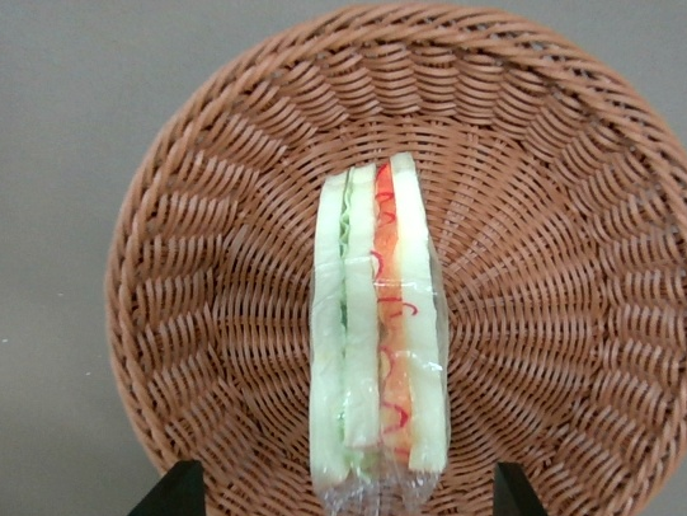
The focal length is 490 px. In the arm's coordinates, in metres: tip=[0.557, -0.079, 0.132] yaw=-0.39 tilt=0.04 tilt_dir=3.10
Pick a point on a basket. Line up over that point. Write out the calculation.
Basket: at (570, 221)
Spot straight below the gripper: (353, 466)
Offset right in the image ≈ 0.105 m
Offset up in the image ≈ 0.080 m
Image right, in the arm's axes = (cos(yaw), sin(yaw)) = (cos(-0.39), sin(-0.39)) = (0.925, -0.380)
Image up, in the arm's axes = (-sin(yaw), cos(yaw)) = (0.380, 0.925)
Move = offset right * image right + offset up * image up = 0.105 * (0.925, -0.380) + 0.080 * (0.380, 0.925) = (0.128, 0.034) m
Goal = tip + move = (0.557, -0.079) + (0.128, 0.034) = (0.685, -0.045) m
Distance to move = sqrt(0.128^2 + 0.034^2) = 0.132 m
Lined up before moving (within 0.02 m)? 0.132 >= 0.02, so no
